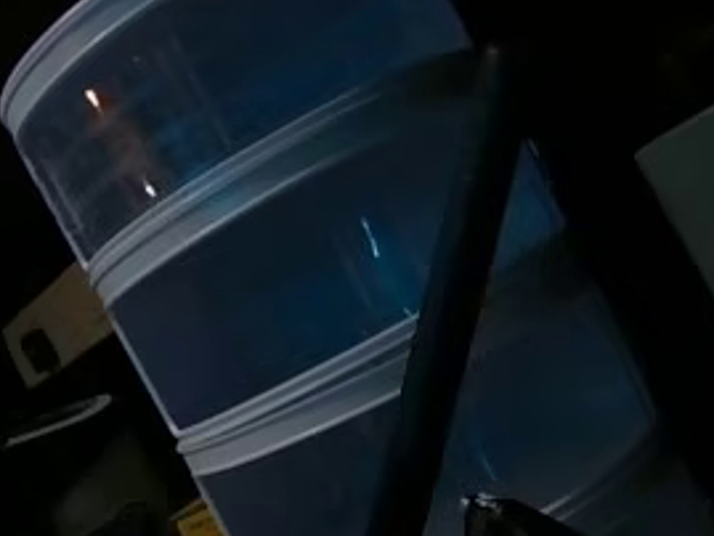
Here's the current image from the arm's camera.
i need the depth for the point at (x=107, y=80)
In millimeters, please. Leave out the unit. 487
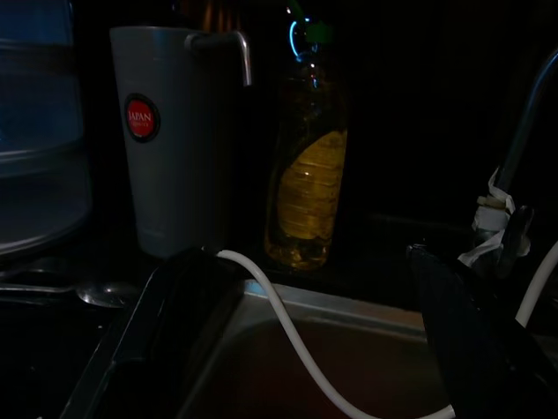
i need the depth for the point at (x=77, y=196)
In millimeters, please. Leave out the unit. 461
